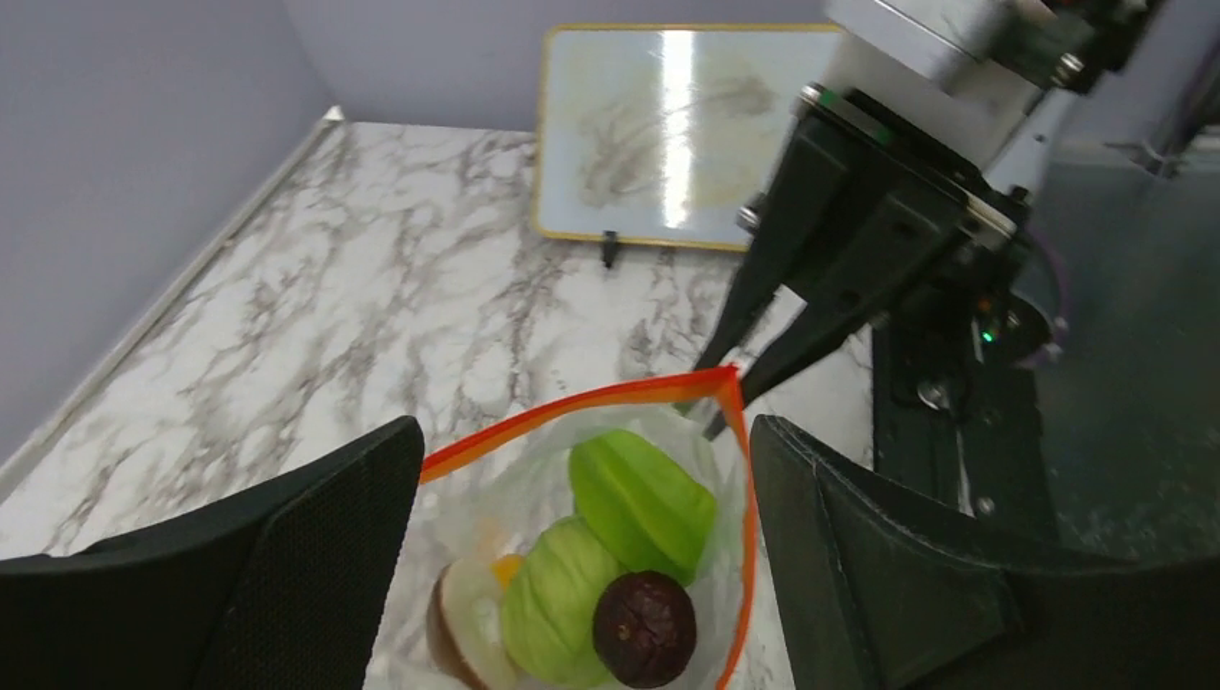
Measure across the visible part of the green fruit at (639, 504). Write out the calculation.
True size ≈ 5.3 cm
Opposite edges: (605, 546), (676, 462)
Size in the image = √((676 − 605)² + (546 − 462)²) = 110 px
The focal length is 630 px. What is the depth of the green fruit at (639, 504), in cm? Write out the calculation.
Depth = focal length × true size ÷ size in the image = 630 × 5.3 ÷ 110 = 30.4 cm
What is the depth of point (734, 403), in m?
0.239
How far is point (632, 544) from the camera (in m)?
0.289
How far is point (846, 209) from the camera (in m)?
0.211
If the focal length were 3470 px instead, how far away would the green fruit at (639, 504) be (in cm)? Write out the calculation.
Depth = focal length × true size ÷ size in the image = 3470 × 5.3 ÷ 110 = 167.2 cm
